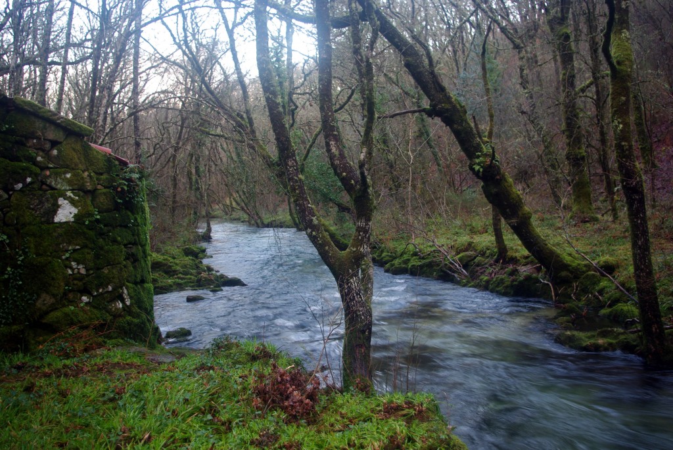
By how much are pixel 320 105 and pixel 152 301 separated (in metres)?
4.08

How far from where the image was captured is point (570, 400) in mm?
5984

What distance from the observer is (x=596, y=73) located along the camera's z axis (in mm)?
11992

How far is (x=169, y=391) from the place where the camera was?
157 inches

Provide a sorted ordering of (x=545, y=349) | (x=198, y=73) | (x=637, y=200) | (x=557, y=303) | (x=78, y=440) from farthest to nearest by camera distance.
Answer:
(x=198, y=73) → (x=557, y=303) → (x=545, y=349) → (x=637, y=200) → (x=78, y=440)

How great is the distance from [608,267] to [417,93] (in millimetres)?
9860

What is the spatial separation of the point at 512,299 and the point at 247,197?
11.5 metres

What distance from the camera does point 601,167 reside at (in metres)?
15.8

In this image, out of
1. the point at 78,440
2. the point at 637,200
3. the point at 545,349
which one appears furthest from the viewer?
the point at 545,349

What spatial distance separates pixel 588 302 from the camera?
9.32m

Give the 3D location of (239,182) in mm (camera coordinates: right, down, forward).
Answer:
(-4174, -1839, 19078)

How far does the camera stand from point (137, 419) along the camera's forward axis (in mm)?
3475

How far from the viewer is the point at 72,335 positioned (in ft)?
18.2

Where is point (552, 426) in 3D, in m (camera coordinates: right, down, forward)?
(2.56, 2.39, 5.26)

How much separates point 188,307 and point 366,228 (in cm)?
695

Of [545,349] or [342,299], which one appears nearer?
[342,299]

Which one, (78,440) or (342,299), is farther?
(342,299)

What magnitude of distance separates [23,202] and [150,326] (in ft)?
8.18

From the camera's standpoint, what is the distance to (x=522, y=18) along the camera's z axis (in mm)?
15094

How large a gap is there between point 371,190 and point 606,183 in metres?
11.0

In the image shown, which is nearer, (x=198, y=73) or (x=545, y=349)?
(x=545, y=349)

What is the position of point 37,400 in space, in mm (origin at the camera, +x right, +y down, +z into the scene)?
(-2467, 1450, 3660)

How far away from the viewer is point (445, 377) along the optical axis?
6910 mm
